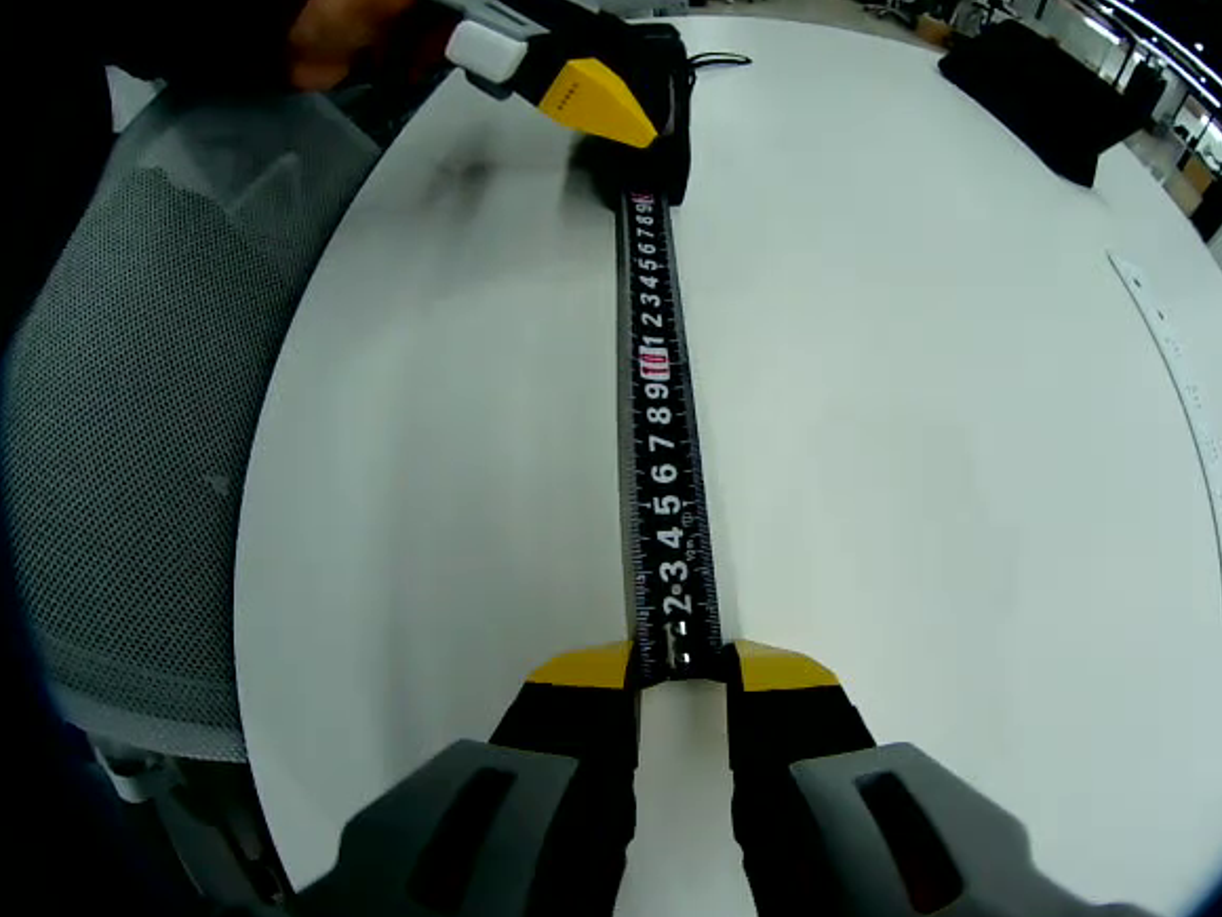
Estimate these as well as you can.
<question>What's the distance to the tape measure near (668, 557) from the camera position? Tell me briefly.</question>
<answer>It's about 123 millimetres away.</answer>
<question>How wide do my fingers need to spread to hold the tape measure near (668, 557)? Tell me briefly.</question>
<answer>Just about 22 millimetres.</answer>
